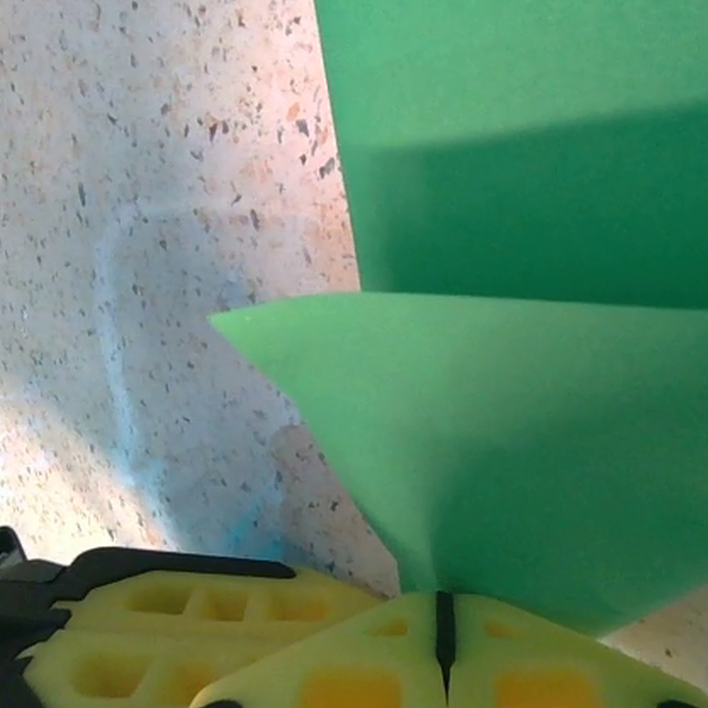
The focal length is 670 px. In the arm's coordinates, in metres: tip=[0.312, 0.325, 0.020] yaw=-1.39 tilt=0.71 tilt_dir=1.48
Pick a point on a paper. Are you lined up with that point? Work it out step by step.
Paper: pixel (657, 192)
Where the gripper would land if it went straight down: (496, 593)
Error right in the picture ≈ 0.022 m
Error up in the picture ≈ 0.059 m
Picture right, in the arm's axes = (cos(yaw), sin(yaw)) = (cos(-1.39), sin(-1.39)) = (0.180, -0.984)
Picture up, in the arm's axes = (-sin(yaw), cos(yaw)) = (0.984, 0.180)
Move = error right × picture right + error up × picture up = 0.022 × (0.180, -0.984) + 0.059 × (0.984, 0.180) = (0.062, -0.011) m
Goal = tip + move = (0.312, 0.325) + (0.062, -0.011) = (0.374, 0.314) m
Distance to move = √(0.062² + (-0.011)²) = 0.063 m
Lined up (within 0.02 m)? 0.063 ≥ 0.02, so no
